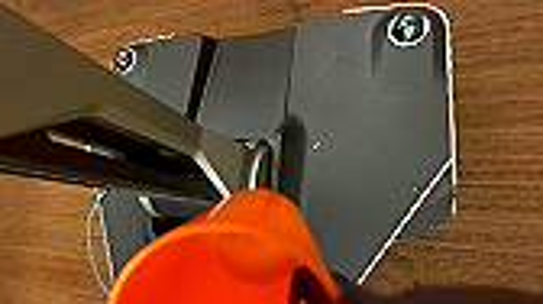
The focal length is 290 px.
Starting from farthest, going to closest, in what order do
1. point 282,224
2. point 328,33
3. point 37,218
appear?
point 37,218 → point 328,33 → point 282,224

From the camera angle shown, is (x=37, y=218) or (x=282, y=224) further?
(x=37, y=218)

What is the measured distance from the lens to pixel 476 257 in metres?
0.590

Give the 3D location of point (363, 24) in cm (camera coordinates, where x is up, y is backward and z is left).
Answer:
(20.3, -46.4, -14.7)

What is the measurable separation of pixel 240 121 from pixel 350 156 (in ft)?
0.690

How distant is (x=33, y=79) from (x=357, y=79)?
0.392 metres

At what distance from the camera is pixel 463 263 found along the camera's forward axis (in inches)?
23.52

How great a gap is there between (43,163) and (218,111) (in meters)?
0.381

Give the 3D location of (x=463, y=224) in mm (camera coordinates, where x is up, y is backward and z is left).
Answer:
(-154, -614, -406)

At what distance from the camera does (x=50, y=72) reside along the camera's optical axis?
6.58 inches

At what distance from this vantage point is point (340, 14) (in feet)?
1.577

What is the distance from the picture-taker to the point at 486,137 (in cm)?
60.2

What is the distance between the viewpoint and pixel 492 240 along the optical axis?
58.6 centimetres

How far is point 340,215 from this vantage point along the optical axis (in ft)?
1.293

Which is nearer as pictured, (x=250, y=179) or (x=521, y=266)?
(x=250, y=179)

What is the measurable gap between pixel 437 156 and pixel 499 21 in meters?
0.412

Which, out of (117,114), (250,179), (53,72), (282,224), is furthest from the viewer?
(250,179)

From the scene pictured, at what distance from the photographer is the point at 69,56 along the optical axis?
7.06 inches

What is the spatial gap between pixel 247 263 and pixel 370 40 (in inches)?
16.10

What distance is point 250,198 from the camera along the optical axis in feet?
0.555

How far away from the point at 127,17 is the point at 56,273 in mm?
881

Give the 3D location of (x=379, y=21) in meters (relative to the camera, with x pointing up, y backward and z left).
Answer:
(0.204, -0.454, -0.169)

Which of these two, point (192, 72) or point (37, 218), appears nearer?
point (192, 72)
